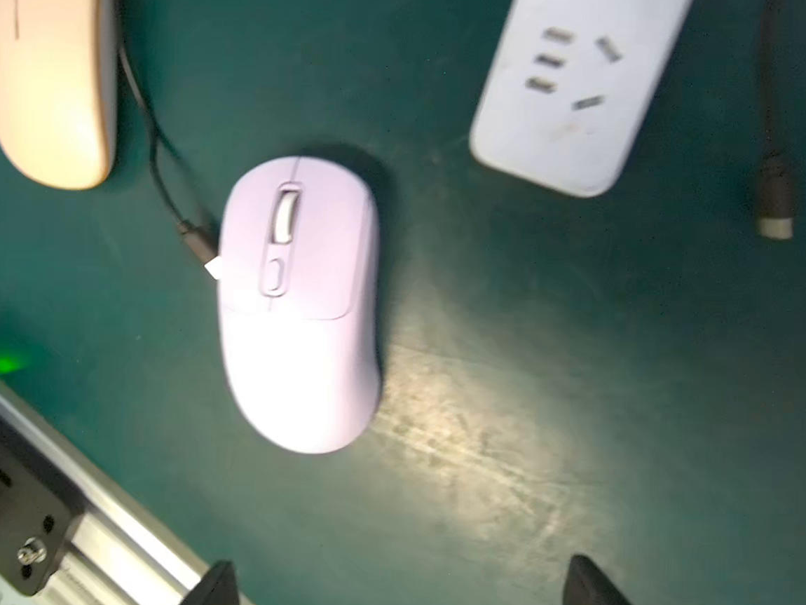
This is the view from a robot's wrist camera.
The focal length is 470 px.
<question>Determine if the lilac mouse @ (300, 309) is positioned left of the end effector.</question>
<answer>Yes</answer>
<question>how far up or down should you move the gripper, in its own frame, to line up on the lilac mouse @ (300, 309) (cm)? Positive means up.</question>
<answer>2.0</answer>
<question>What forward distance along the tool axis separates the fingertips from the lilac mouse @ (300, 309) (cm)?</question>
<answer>8.7</answer>
